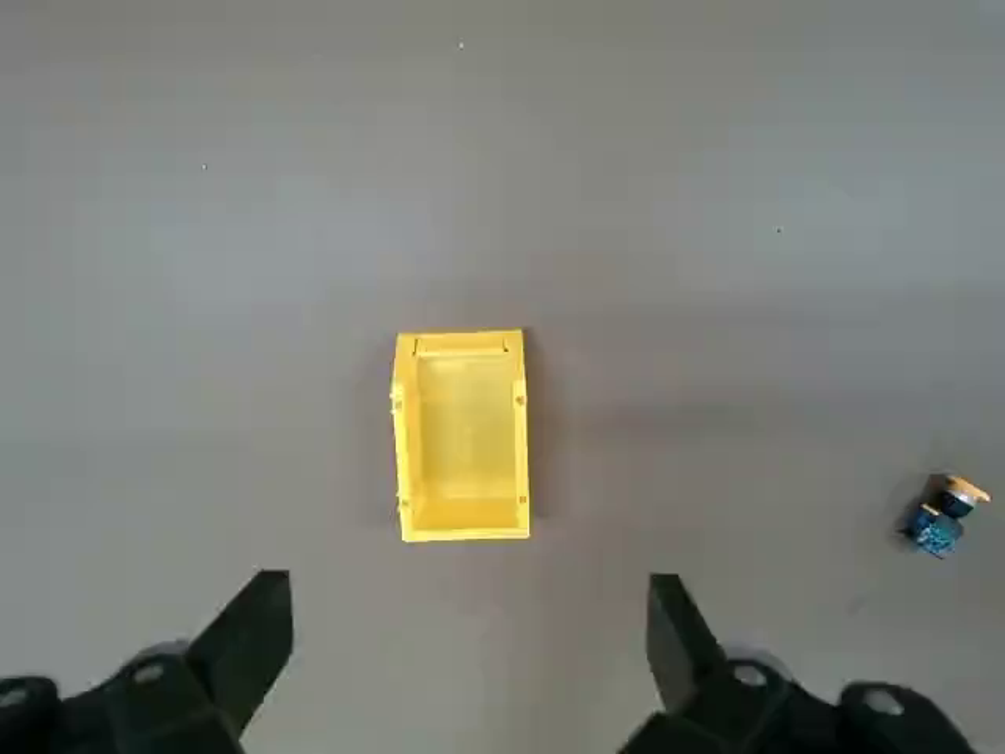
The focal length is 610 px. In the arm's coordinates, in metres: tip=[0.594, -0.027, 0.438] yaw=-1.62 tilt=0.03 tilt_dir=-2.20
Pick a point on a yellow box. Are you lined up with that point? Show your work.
Yellow box: pixel (459, 384)
Spot straight below the gripper: (493, 374)
Gap right in the image ~ -0.033 m
Gap up in the image ~ -0.010 m
Image right, in the arm's axes = (cos(yaw), sin(yaw)) = (cos(-1.62), sin(-1.62)) = (-0.049, -0.999)
Image up, in the arm's axes = (-sin(yaw), cos(yaw)) = (0.999, -0.049)
Move = gap right * image right + gap up * image up = -0.033 * (-0.049, -0.999) + (-0.010) * (0.999, -0.049) = (-0.008, 0.033) m
New position = tip + move = (0.594, -0.027) + (-0.008, 0.033) = (0.586, 0.006) m
Distance to move = sqrt((-0.008)**2 + 0.033**2) = 0.034 m
Lined up (within 0.02 m)? 0.034 >= 0.02, so no
